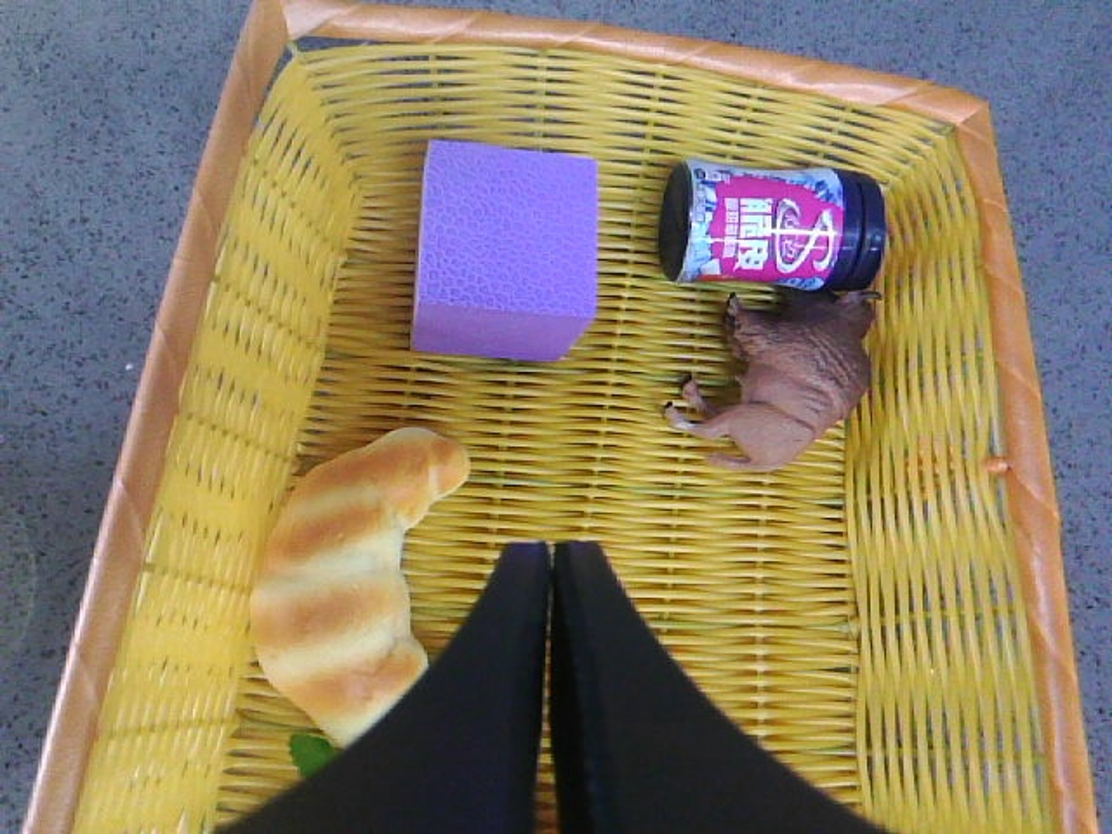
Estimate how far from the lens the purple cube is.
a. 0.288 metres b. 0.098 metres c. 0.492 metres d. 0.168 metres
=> a. 0.288 metres
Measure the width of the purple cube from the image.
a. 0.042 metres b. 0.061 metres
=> b. 0.061 metres
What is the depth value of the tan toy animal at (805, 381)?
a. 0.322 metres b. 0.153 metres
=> a. 0.322 metres
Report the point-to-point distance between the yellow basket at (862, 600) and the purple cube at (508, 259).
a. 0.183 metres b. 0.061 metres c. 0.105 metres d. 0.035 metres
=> a. 0.183 metres
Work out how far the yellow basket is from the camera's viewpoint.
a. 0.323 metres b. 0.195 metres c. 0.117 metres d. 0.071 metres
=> a. 0.323 metres
